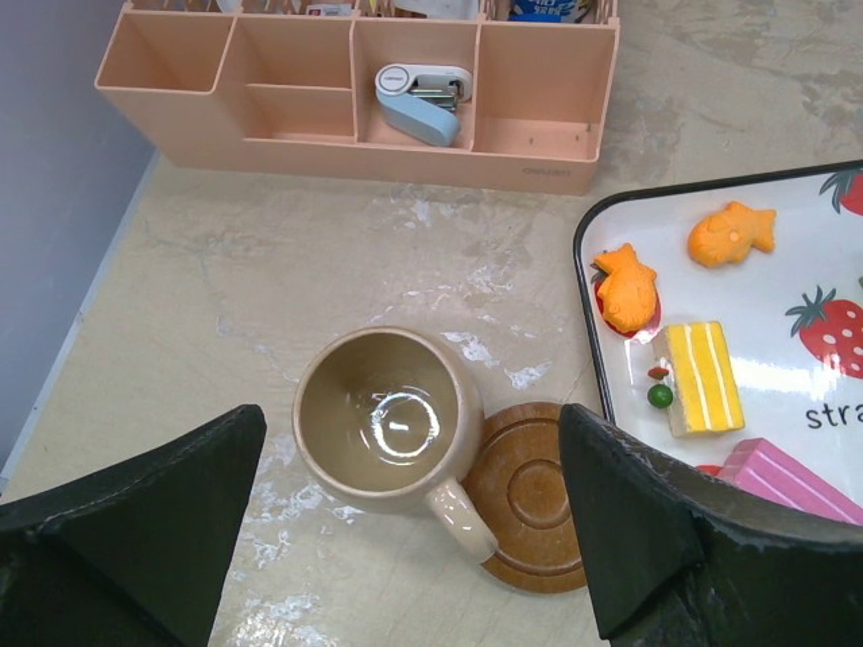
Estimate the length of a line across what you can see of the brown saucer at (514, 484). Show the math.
Physical size ~ 10.4 cm
Edges: (506, 409), (532, 590)
Apparent size = sqrt((532 - 506)**2 + (590 - 409)**2) = 183 px
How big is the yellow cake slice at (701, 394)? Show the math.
Physical size ~ 6.4 cm
Edges: (685, 324), (710, 433)
Apparent size = sqrt((710 - 685)**2 + (433 - 324)**2) = 112 px
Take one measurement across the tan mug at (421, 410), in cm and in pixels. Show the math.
Physical size ~ 8.6 cm
Edges: (378, 511), (449, 348)
Apparent size = sqrt((449 - 378)**2 + (511 - 348)**2) = 178 px
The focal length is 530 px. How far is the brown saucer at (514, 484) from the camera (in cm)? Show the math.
Depth = focal length * physical size / apparent size = 530 * 10.4 / 183 = 30.1 cm
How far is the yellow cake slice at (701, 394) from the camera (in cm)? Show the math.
Depth = focal length * physical size / apparent size = 530 * 6.4 / 112 = 30.3 cm
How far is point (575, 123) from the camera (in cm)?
39.0
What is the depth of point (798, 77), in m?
0.387
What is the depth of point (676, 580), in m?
0.077
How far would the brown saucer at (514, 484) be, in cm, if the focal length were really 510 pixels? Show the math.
Depth = focal length * physical size / apparent size = 510 * 10.4 / 183 = 29.0 cm
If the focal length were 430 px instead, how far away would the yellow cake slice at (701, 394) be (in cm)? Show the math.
Depth = focal length * physical size / apparent size = 430 * 6.4 / 112 = 24.6 cm
